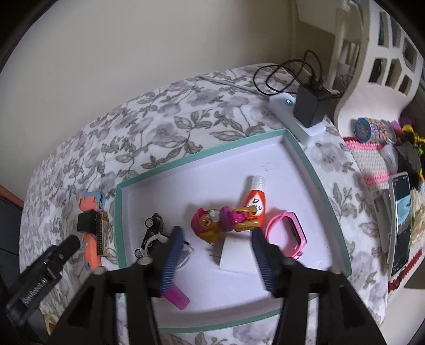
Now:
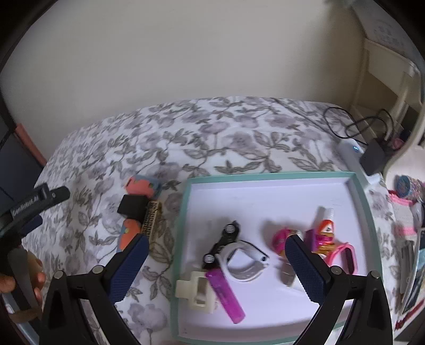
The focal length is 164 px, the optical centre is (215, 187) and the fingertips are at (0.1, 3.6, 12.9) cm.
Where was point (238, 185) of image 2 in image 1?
[160, 177]
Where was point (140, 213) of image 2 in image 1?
[91, 226]
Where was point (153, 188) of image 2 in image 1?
[97, 201]
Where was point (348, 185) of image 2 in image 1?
[284, 143]
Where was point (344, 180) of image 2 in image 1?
[277, 139]
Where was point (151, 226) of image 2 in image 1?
[101, 235]
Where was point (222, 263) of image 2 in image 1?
[144, 256]
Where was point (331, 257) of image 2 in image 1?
[266, 231]
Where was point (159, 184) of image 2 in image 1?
[101, 196]
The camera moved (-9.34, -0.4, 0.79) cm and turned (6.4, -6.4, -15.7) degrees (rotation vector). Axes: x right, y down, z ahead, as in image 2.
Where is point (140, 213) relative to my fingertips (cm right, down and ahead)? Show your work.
In image 1: (91, 226)
Lens distortion: too large to triangulate
Depth ≈ 23.7 cm
Right of the camera ≈ -11.8 cm
Down from the camera ≈ 4.1 cm
Offset = (right, down, depth) − fingertips = (-11.8, 4.1, 23.7) − (0.1, 3.6, 12.9) = (-11.9, 0.5, 10.8) cm
If I closed now, would that point be between the fingertips? no
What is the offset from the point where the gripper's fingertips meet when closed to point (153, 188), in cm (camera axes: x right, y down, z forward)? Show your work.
In image 1: (97, 201)
Lens distortion: too large to triangulate
Depth ≈ 26.6 cm
Right of the camera ≈ -10.6 cm
Down from the camera ≈ 0.3 cm
Offset = (right, down, depth) − fingertips = (-10.6, 0.3, 26.6) − (0.1, 3.6, 12.9) = (-10.7, -3.3, 13.7) cm
If I closed now, would that point be between the fingertips? no
